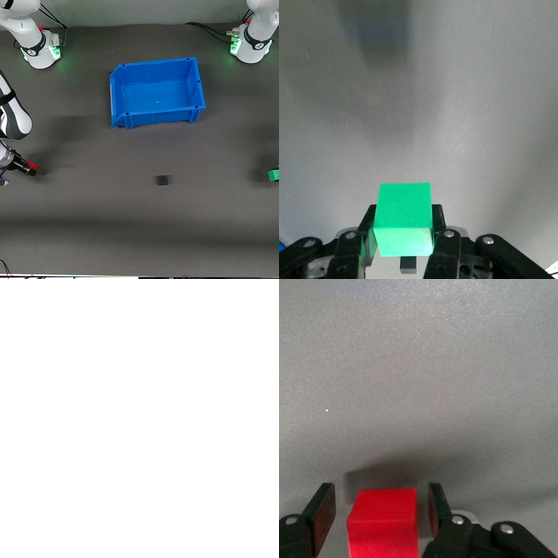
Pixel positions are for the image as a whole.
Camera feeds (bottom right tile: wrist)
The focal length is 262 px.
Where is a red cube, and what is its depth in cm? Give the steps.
Position in the image: (382, 529)
Edge pixels: (346, 530), (417, 528)
Span in pixels = sqrt((417 - 346)**2 + (530 - 528)**2) = 71 px
Actual span ~ 3.3 cm
Distance from the camera = focal length * actual span / span in pixels = 262 * 3.3 / 71 = 12.2 cm
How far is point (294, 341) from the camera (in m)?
0.156
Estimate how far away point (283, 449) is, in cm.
16.4
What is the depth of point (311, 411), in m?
0.160
